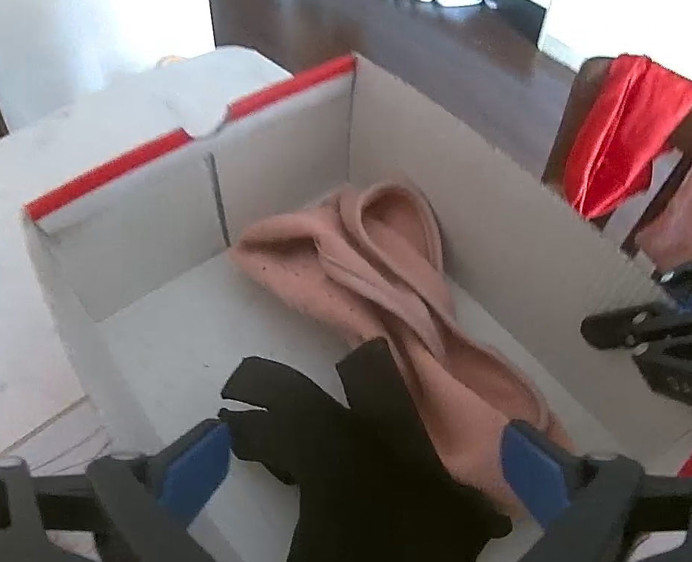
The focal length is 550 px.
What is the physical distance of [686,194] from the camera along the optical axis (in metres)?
0.481

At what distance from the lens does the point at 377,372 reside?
0.251 metres

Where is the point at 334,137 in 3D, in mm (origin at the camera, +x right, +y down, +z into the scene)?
(-7, -89, 335)

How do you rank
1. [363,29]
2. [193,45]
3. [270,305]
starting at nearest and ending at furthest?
[270,305], [193,45], [363,29]

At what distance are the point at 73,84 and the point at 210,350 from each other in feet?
3.492

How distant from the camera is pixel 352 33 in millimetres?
1874

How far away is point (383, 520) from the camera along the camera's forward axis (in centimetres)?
22.1

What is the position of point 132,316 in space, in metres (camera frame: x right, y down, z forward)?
(-0.127, 0.020, 0.311)

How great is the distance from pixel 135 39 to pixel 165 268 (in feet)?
3.402

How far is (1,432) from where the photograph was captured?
0.273 meters

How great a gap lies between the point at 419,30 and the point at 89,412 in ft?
6.402

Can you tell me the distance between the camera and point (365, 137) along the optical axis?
0.332 metres

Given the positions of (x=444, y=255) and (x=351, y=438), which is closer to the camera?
(x=351, y=438)

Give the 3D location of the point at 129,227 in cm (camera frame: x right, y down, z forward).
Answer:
(-11.4, -2.9, 27.6)

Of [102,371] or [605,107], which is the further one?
[605,107]

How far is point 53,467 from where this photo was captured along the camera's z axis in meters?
0.264

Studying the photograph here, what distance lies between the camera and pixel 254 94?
276mm

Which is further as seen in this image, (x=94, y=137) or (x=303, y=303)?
(x=94, y=137)

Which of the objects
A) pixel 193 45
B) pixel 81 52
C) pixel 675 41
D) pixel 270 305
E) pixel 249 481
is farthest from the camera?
pixel 675 41

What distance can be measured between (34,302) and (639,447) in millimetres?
376

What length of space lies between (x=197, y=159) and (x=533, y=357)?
0.214 metres

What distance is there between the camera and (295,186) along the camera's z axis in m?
0.344

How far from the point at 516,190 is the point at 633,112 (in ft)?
1.089
